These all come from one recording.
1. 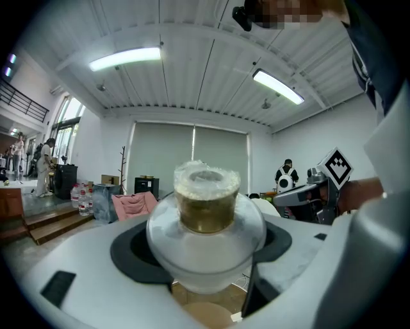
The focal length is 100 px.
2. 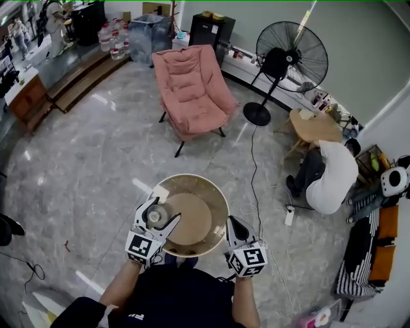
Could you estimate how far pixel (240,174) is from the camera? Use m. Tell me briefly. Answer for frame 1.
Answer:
Estimated at 2.88 meters.
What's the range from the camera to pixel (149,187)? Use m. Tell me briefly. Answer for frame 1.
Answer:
Roughly 1.68 meters.
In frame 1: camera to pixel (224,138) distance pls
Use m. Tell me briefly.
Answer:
I'd say 2.91 meters.
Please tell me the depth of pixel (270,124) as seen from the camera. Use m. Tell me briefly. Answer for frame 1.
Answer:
Close to 2.88 meters.
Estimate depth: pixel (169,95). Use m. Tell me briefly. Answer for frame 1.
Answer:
That's 1.95 meters.
